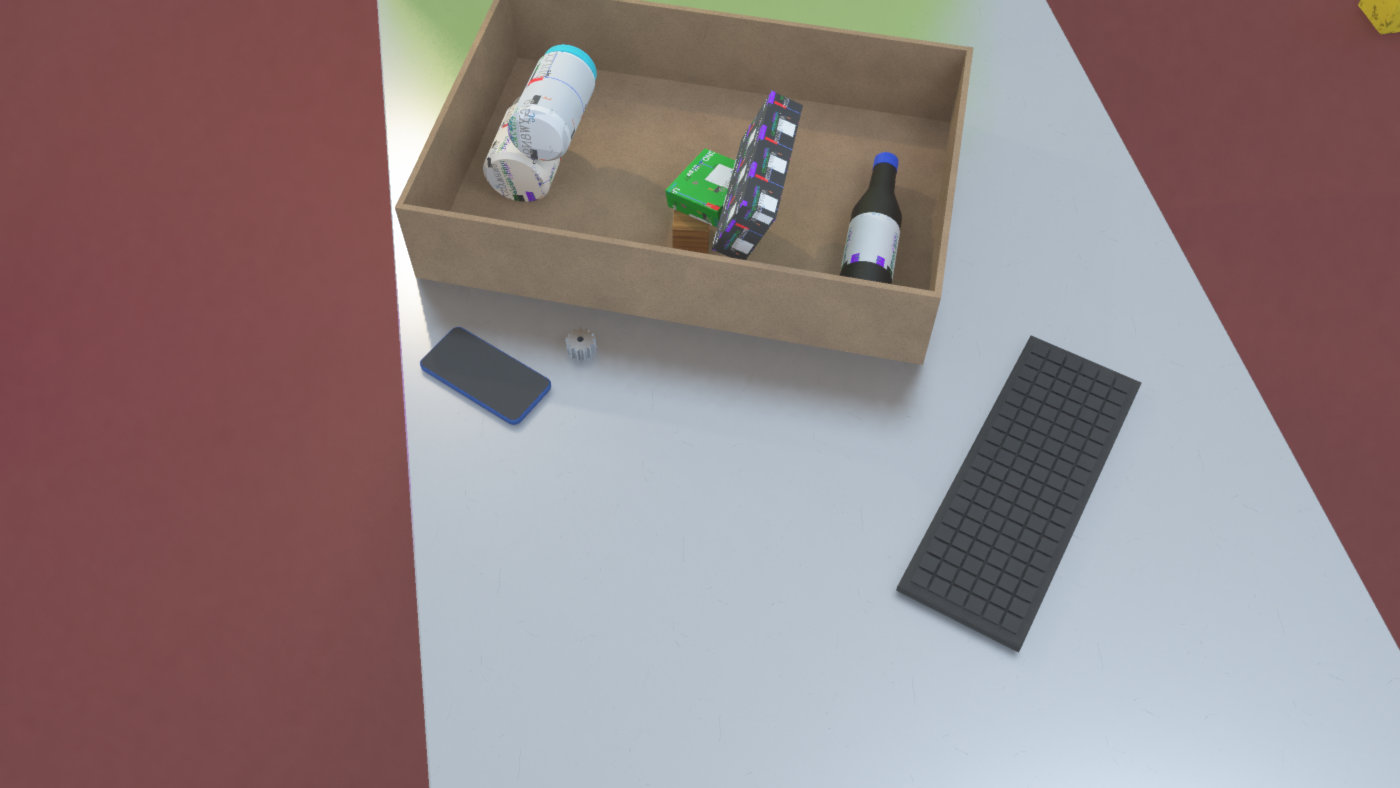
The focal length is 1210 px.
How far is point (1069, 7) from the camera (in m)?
2.955
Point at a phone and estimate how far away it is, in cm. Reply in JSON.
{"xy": [486, 375], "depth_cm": 134.1}
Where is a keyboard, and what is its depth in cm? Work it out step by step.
Pixel: (1020, 493)
Edges: (965, 460), (1080, 517)
Size in the image = √((1080 − 965)² + (517 − 460)²) = 128 px
Physical size ≈ 12.9 cm
Depth = focal length × physical size / size in the image = 1210 × 12.9 / 128 = 121.9 cm
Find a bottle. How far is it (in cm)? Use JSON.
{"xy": [874, 226], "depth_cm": 139.3}
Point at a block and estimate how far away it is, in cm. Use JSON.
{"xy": [690, 233], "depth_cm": 141.8}
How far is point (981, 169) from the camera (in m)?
1.532
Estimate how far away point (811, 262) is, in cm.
144.1
